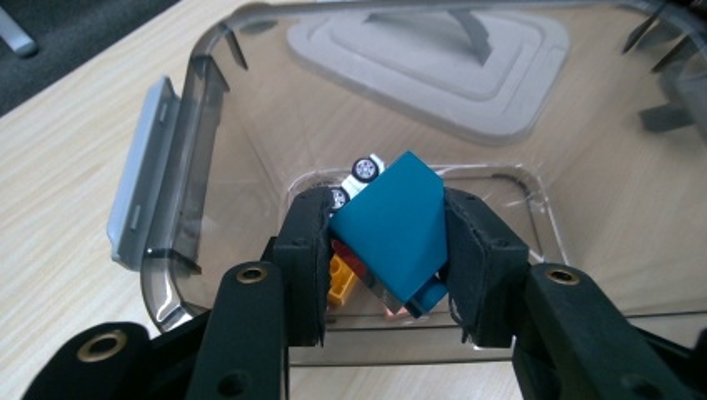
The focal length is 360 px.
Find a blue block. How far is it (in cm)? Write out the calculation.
Position in the image: (392, 229)
Endpoints: (365, 188), (438, 271)
Size in pixels = sqrt((438 - 365)**2 + (271 - 188)**2) = 111 px
Real size ~ 3.4 cm
Distance = focal length * real size / size in pixels = 360 * 3.4 / 111 = 11.0 cm
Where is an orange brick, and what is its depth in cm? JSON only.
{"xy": [339, 282], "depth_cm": 22.7}
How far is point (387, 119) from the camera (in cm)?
30.0
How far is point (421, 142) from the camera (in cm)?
29.4
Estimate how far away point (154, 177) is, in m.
0.151
